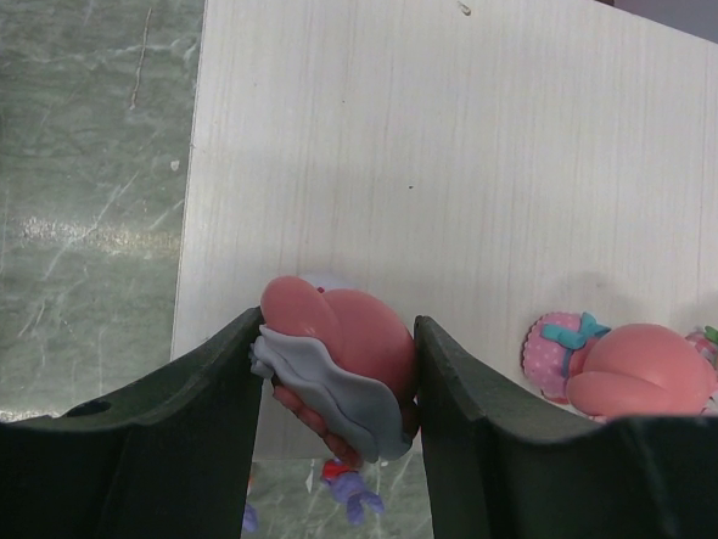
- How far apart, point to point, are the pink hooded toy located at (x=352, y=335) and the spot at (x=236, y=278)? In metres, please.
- 0.057m
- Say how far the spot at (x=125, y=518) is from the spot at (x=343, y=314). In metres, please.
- 0.069m
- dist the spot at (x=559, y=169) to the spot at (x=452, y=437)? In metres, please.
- 0.159m
